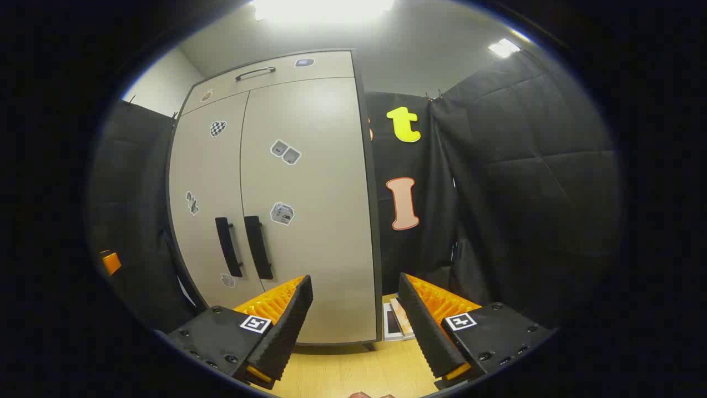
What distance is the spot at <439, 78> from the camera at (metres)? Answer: It's 0.853 metres away.
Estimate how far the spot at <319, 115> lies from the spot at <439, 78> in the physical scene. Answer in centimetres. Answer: I get 114.2 centimetres.
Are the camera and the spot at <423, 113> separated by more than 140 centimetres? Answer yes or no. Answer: No
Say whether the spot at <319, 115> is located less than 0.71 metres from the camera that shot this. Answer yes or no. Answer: Yes
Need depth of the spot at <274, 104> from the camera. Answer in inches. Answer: I'd estimate 11.6 inches.
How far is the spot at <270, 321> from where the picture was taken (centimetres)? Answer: The spot at <270, 321> sits about 6.4 centimetres away.
